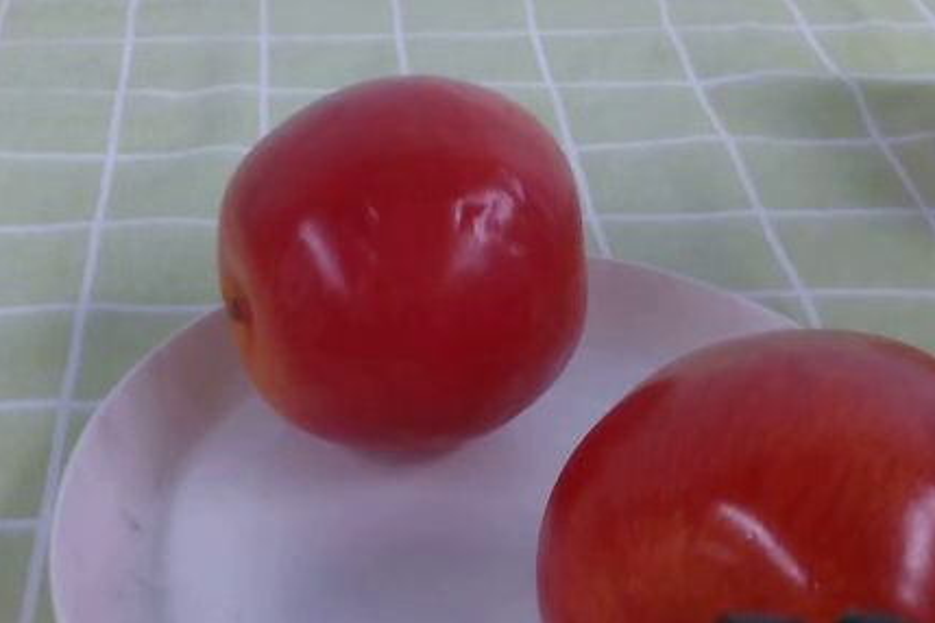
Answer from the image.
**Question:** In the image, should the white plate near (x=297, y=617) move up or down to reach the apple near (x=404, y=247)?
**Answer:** Up

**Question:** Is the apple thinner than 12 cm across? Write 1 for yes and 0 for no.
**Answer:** 1

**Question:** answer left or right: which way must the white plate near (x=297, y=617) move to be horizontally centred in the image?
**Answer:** Right

